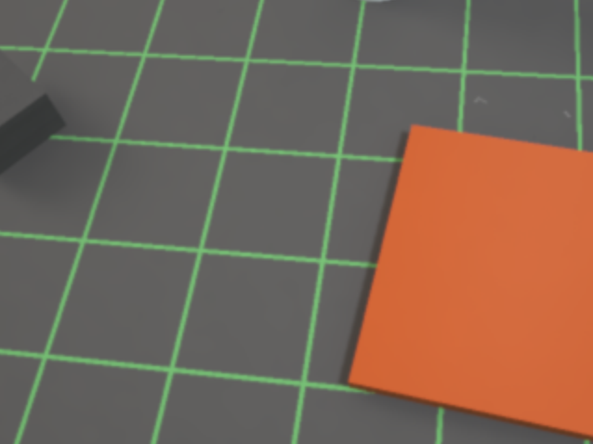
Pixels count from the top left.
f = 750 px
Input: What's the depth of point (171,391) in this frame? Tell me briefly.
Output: The camera is 0.22 metres from point (171,391).
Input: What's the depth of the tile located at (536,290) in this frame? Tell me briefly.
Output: The camera is 0.21 metres from the tile located at (536,290).
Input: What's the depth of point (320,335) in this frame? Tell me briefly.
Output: The camera is 0.22 metres from point (320,335).
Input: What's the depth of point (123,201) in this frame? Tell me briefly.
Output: The camera is 0.25 metres from point (123,201).
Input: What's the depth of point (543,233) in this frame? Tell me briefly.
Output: The camera is 0.22 metres from point (543,233).
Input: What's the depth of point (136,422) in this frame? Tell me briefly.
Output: The camera is 0.21 metres from point (136,422).
